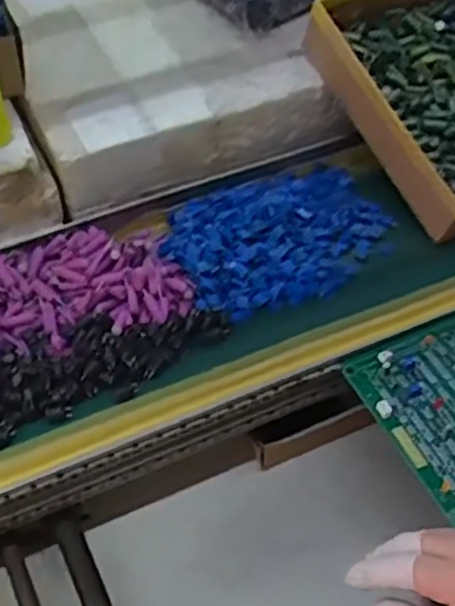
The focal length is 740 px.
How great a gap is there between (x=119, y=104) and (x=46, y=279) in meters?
0.17

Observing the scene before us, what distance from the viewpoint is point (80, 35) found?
745 millimetres

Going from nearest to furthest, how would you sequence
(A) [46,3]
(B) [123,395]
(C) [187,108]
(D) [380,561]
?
(D) [380,561] < (B) [123,395] < (C) [187,108] < (A) [46,3]

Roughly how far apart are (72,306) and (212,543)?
0.22 metres

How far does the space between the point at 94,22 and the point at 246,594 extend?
54.2 cm

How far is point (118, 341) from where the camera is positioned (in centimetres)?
55.1

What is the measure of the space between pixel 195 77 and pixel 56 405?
32.8 centimetres

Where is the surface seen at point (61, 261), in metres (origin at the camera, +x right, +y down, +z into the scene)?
(-0.132, -0.031, 0.597)

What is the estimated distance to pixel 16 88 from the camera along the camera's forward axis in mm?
662

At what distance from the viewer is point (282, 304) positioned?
1.942ft

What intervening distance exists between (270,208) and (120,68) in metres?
0.20

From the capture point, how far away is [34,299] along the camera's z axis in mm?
583

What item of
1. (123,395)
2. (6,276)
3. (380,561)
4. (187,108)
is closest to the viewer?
(380,561)

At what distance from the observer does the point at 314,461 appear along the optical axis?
60.9 centimetres

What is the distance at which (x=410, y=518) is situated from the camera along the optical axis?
23.05 inches

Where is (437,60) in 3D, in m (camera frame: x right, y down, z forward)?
(0.189, -0.215, 0.711)

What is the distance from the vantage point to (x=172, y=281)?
591 mm

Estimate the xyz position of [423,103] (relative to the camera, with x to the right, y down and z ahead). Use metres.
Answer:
(0.172, -0.171, 0.685)

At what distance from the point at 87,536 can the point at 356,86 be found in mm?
434

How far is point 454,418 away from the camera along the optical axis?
53.7 cm

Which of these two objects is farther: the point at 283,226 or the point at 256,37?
the point at 256,37

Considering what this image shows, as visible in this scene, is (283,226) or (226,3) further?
(226,3)
